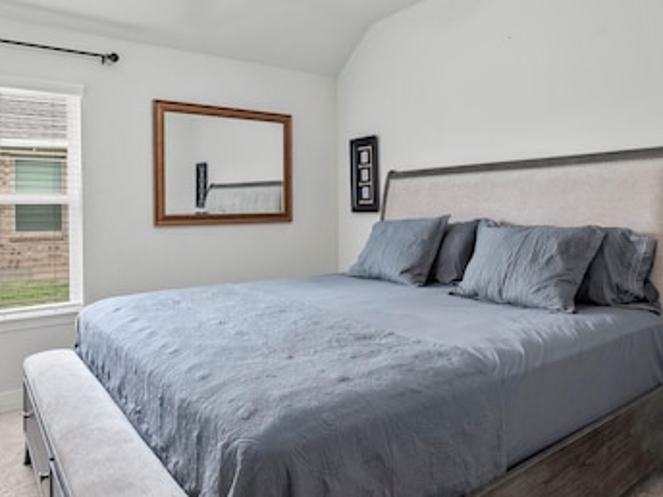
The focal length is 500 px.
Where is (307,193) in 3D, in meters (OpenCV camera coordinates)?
(-0.23, -0.51, 4.54)

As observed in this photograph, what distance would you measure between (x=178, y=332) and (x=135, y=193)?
207 cm

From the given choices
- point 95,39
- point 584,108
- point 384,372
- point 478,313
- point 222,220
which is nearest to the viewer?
point 384,372

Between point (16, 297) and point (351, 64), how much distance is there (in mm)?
3198

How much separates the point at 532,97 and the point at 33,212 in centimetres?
332

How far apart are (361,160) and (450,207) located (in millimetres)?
1197

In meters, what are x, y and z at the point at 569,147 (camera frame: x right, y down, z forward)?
(1.38, -0.60, 2.90)

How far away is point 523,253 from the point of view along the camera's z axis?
8.12ft

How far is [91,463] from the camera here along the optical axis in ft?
4.69

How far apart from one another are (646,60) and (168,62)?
10.2ft

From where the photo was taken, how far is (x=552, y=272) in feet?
7.55

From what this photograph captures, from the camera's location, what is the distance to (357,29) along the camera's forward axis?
13.6ft

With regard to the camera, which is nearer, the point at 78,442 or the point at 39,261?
the point at 78,442

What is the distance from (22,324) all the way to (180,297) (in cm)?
138

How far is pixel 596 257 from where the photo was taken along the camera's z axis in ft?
7.95

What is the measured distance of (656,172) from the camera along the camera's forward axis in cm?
246

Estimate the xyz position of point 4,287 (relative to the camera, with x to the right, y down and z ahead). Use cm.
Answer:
(-213, 25, 327)

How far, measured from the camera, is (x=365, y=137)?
431 cm

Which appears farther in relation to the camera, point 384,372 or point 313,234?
point 313,234

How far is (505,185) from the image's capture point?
10.2 ft

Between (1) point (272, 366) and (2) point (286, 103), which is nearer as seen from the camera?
(1) point (272, 366)

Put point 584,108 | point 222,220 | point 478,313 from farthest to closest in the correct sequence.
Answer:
point 222,220, point 584,108, point 478,313

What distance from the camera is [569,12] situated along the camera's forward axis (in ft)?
9.24
